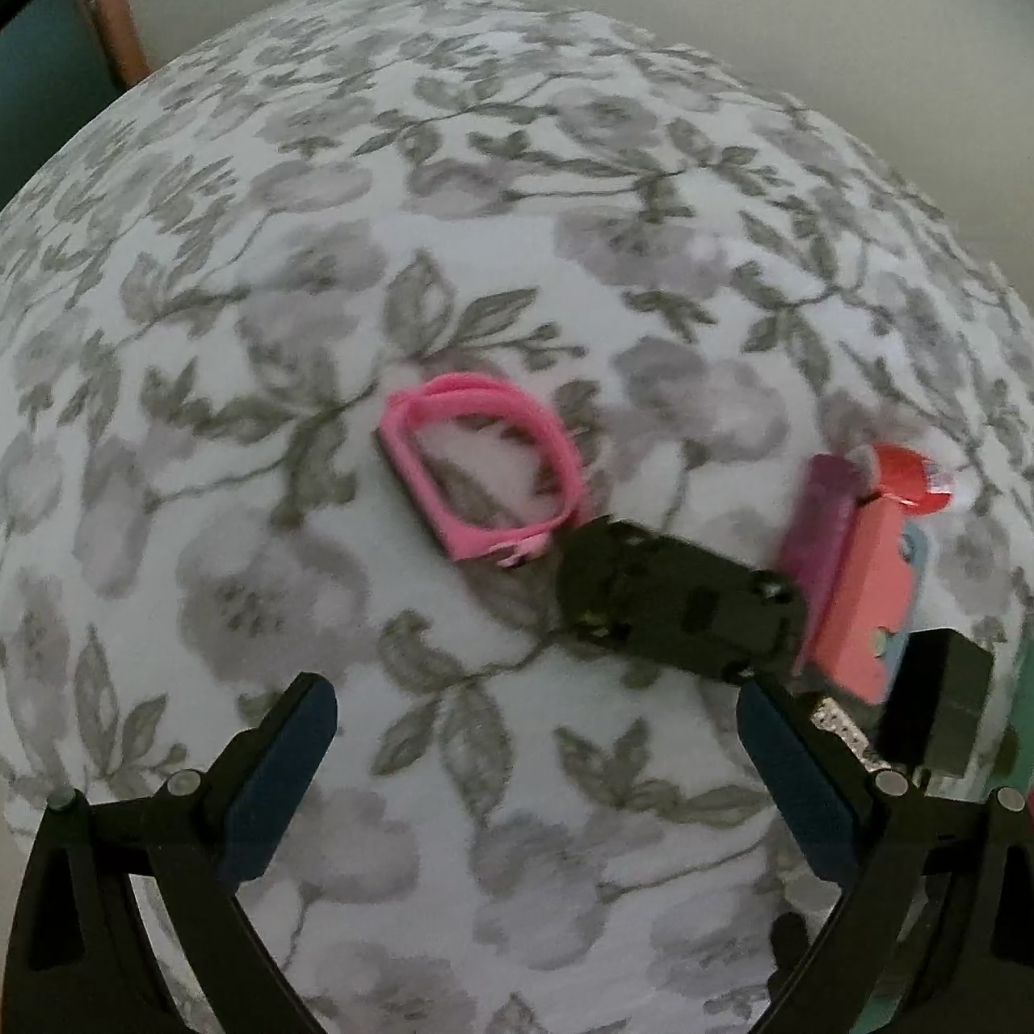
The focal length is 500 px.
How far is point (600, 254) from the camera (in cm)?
17.7
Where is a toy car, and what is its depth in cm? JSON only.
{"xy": [682, 615], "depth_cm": 13.0}
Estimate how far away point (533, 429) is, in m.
0.15
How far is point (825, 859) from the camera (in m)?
0.06
